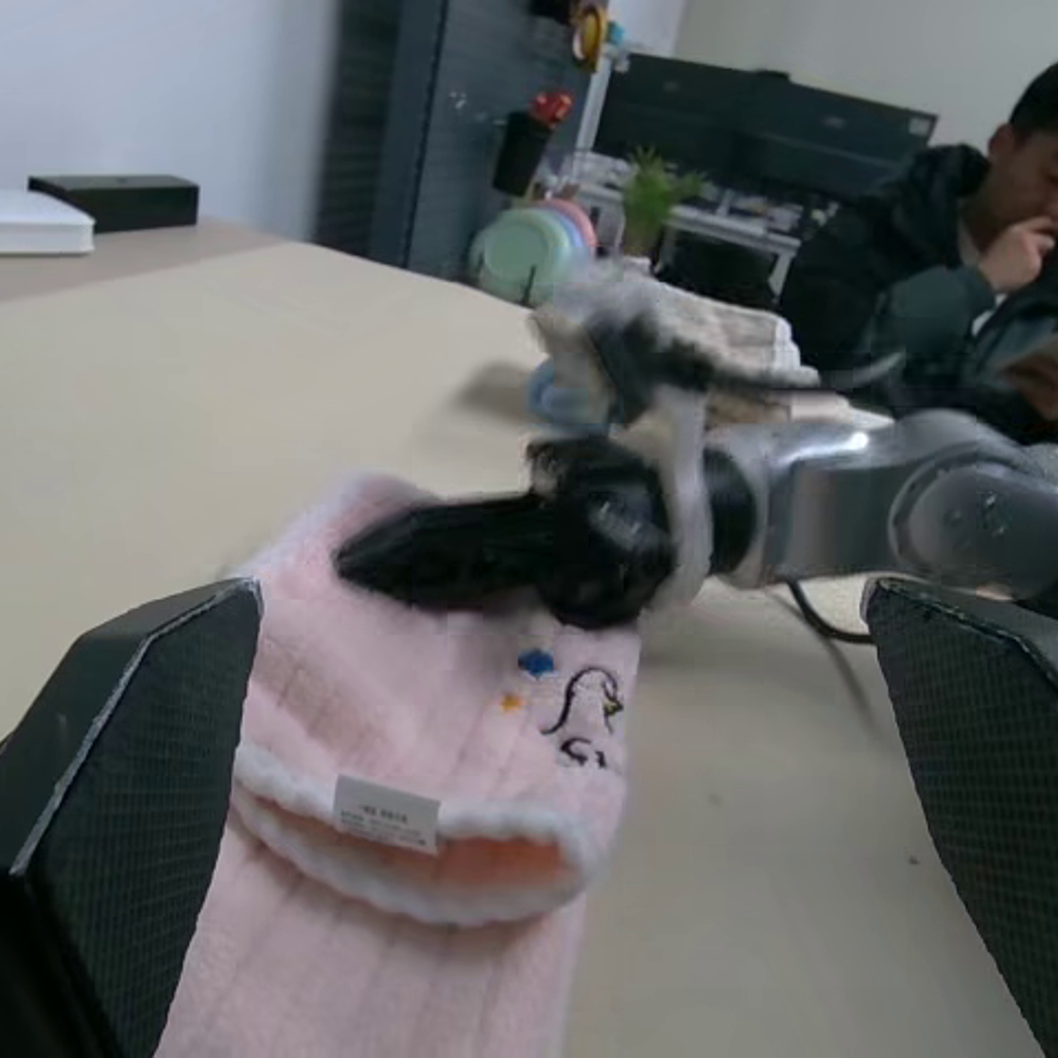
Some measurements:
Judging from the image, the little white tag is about 24 mm long.
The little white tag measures 12 mm across.
